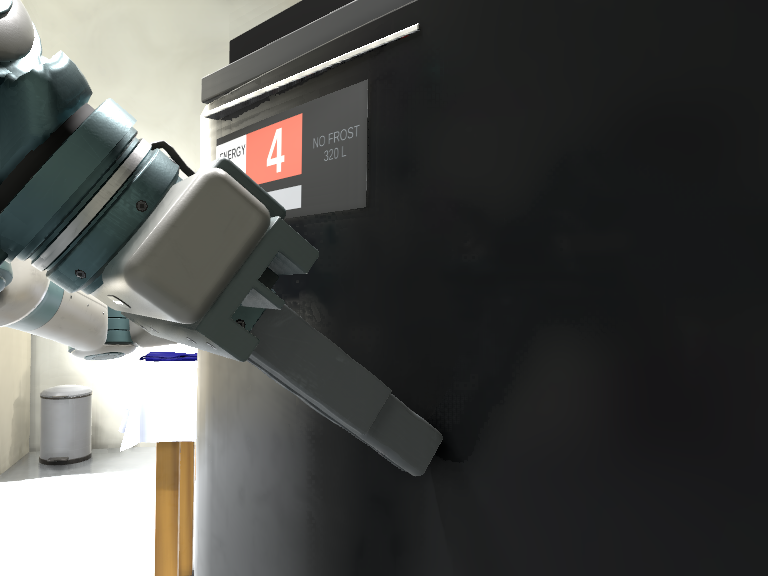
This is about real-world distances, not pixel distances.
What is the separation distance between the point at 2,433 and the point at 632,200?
3508mm

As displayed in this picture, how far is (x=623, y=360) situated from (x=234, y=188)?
16.5cm

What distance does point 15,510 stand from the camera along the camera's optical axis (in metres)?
2.577

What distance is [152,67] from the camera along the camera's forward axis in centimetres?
362.4

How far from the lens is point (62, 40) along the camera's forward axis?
3.514 meters

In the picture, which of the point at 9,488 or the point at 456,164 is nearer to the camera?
the point at 456,164

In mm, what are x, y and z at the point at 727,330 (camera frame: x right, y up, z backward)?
(123, -15, -226)

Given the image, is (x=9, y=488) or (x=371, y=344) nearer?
(x=371, y=344)

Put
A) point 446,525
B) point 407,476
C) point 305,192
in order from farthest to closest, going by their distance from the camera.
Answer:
point 305,192
point 407,476
point 446,525

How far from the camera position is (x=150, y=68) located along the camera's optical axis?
3.621m

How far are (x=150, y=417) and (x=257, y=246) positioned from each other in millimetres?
1325

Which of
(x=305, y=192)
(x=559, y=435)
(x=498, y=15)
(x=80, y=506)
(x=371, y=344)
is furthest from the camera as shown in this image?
(x=80, y=506)

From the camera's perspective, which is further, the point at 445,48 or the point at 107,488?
the point at 107,488

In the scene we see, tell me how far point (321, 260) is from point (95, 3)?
12.682 ft

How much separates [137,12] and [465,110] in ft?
12.763

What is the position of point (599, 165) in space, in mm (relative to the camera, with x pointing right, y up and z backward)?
(89, 51, -262)

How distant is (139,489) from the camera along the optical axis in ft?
9.395

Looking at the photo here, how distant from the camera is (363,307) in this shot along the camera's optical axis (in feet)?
1.218

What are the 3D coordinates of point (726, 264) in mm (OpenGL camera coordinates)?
(123, 8, -226)

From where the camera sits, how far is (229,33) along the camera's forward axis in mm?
3723

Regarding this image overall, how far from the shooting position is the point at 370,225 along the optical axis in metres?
0.367

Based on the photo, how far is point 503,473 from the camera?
0.295 meters

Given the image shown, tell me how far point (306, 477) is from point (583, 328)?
227 millimetres
